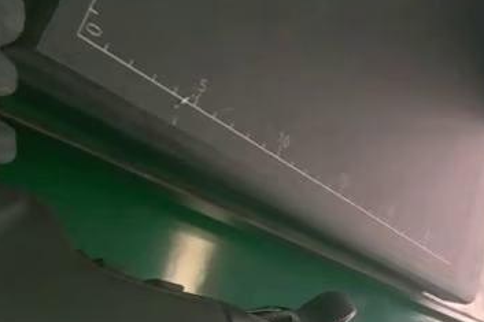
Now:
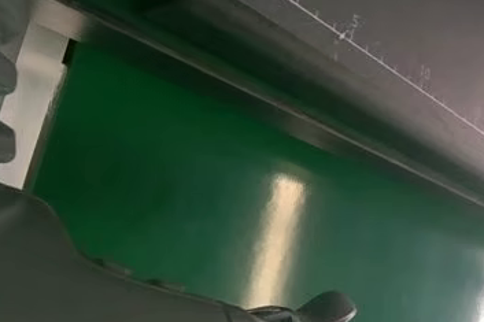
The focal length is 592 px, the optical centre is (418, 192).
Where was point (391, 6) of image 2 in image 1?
[248, 71]
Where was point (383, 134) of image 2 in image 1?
[236, 199]
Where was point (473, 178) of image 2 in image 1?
[340, 245]
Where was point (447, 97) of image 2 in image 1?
[309, 165]
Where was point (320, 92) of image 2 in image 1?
[159, 155]
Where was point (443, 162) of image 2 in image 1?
[305, 228]
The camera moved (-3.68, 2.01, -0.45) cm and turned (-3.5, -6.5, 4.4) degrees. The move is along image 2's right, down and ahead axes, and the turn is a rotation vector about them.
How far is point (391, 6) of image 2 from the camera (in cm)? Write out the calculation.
Same point in image 1: (248, 71)
Lens distortion: small
With the camera's turn undone = (248, 71) rotated by (3.5, 6.5, -4.4) degrees = (307, 47)
Disparity in x = 307 − 391 = -84 px
Pixels from centre = 307 − 418 = -111 px
Depth = (focal length × move right − pixels from centre × move ahead) / disparity = (592 × (-3.68) − (-111) × (-0.45)) / (-84) = (-2178.56 − 49.95) / (-84) = -2228.51 / (-84) = 26.5 cm
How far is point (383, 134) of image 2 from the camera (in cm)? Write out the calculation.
Same point in image 1: (236, 199)
Lens distortion: small
With the camera's turn undone = (236, 199) rotated by (3.5, 6.5, -4.4) degrees = (307, 174)
Disparity in x = 307 − 383 = -76 px
Pixels from centre = 307 − 418 = -111 px
Depth = (focal length × move right − pixels from centre × move ahead) / disparity = (592 × (-3.68) − (-111) × (-0.45)) / (-76) = (-2178.56 − 49.95) / (-76) = -2228.51 / (-76) = 29.3 cm
